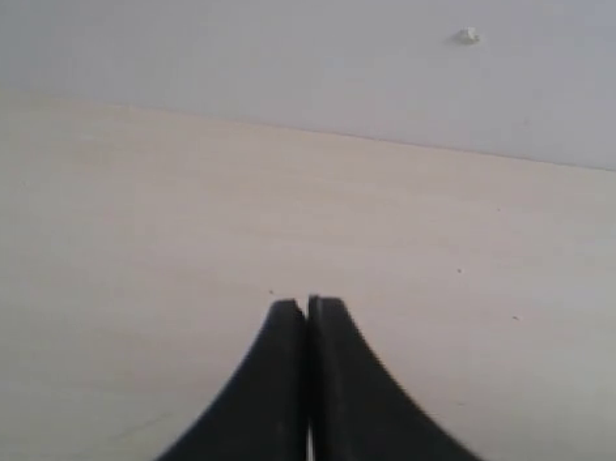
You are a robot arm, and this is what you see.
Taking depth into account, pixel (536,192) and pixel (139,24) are 43.5 cm apart.
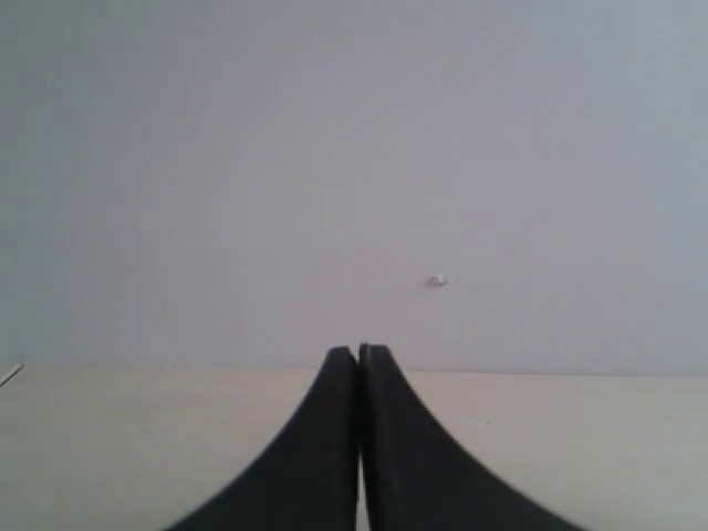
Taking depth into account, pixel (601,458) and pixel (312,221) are 39.7 cm apart.
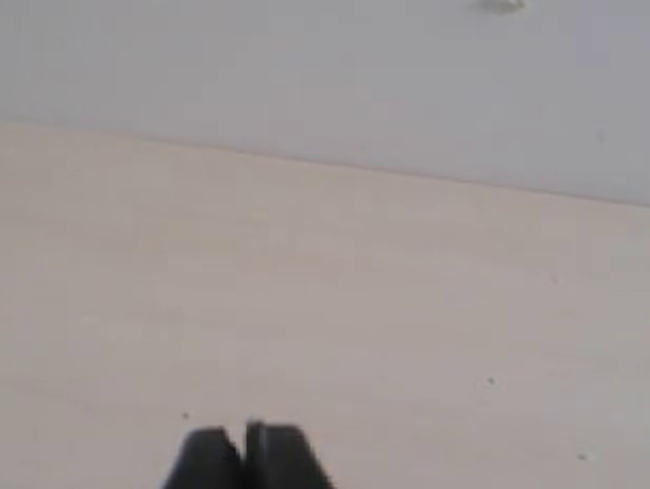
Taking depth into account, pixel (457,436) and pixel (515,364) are 7.6 cm apart.
